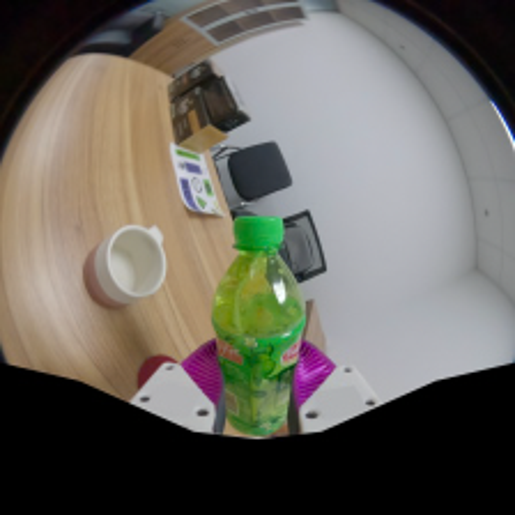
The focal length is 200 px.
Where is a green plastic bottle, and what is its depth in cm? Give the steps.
Pixel: (258, 306)
Endpoints: (214, 326), (302, 326)
Apparent size = 302 - 214 = 88 px
Physical size ~ 4.3 cm
Depth = focal length * physical size / apparent size = 200 * 4.3 / 88 = 9.8 cm
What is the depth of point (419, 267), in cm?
130.3
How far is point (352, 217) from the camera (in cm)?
139.8
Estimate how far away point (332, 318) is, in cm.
163.3
